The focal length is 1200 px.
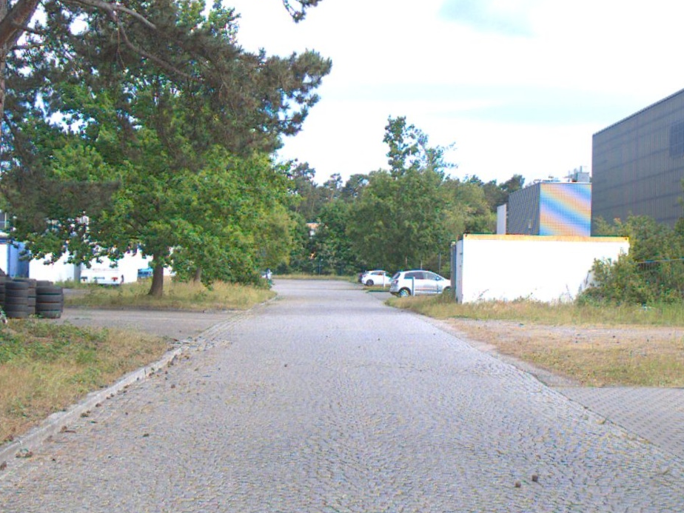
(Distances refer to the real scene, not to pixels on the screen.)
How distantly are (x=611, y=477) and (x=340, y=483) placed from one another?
222cm

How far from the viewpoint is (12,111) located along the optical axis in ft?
76.5

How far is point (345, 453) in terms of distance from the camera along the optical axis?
10296 millimetres

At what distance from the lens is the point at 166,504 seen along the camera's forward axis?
26.0 feet

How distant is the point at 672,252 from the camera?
43705 millimetres

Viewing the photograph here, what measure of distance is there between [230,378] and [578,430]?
258 inches

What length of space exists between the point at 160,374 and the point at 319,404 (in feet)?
16.6

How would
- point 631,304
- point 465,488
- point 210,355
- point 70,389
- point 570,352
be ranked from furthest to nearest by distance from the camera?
point 631,304 → point 570,352 → point 210,355 → point 70,389 → point 465,488

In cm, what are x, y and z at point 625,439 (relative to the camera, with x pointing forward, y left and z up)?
(1153, -273, -168)

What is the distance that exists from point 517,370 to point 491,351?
16.2 feet

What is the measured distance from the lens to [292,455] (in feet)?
32.9

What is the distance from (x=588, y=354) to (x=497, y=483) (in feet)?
50.4

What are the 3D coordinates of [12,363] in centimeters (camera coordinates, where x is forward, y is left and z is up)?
(1505, 417, -128)

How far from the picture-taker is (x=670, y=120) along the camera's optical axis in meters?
63.3

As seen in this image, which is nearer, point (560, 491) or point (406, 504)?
point (406, 504)

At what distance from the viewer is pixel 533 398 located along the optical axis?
49.4 feet

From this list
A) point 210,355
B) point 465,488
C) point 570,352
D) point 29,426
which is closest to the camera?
point 465,488

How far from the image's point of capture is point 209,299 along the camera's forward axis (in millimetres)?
46402

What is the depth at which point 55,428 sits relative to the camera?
37.2 feet

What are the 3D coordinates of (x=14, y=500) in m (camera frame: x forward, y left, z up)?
(8.35, 2.30, -1.64)

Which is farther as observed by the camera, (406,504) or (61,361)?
(61,361)

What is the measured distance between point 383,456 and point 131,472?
7.24ft

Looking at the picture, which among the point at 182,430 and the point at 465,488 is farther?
the point at 182,430
